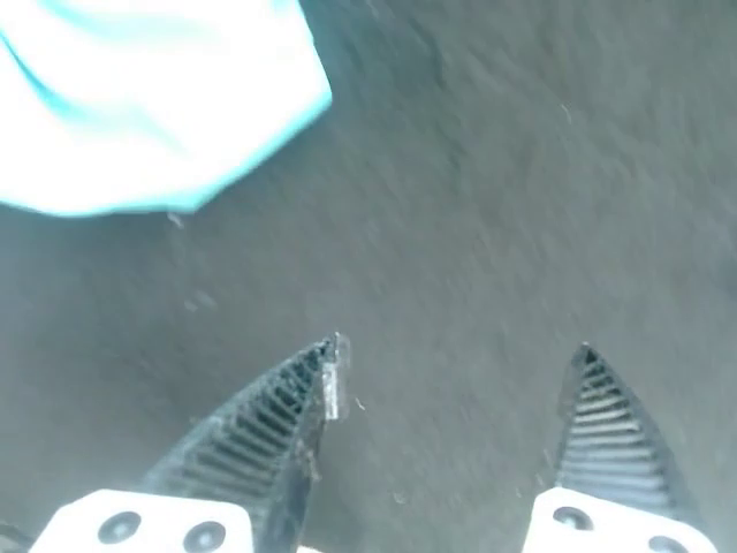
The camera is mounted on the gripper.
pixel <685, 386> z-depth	0.206 metres
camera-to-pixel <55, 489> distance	0.226 metres
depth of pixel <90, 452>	0.222 metres
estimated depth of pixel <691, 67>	0.182 metres
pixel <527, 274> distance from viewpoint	0.198 metres
